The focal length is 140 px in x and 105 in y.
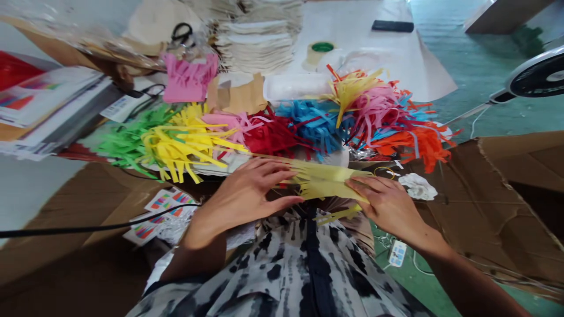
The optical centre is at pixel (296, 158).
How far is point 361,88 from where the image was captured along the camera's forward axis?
0.32 meters

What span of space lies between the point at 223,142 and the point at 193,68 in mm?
436

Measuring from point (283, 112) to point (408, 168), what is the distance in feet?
1.99

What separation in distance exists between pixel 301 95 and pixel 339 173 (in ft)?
1.12

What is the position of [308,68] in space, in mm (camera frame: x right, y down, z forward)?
(43, -435, 501)

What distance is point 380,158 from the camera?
3.177 feet

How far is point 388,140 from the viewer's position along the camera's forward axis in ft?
1.15

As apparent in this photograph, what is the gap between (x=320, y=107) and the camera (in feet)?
1.21

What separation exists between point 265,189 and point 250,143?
21.4 cm

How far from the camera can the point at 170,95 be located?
1.482 feet

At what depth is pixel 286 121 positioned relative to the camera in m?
0.35

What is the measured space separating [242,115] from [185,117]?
200 mm

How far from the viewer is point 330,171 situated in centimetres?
34.6

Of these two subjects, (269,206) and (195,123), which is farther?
(195,123)

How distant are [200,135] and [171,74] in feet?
1.16

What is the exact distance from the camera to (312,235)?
40.1cm

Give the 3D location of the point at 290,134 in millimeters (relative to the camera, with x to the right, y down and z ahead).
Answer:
(-14, -81, 338)

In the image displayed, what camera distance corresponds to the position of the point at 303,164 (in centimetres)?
35.1

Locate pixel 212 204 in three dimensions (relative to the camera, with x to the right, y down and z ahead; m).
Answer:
(-0.116, 0.082, 0.190)
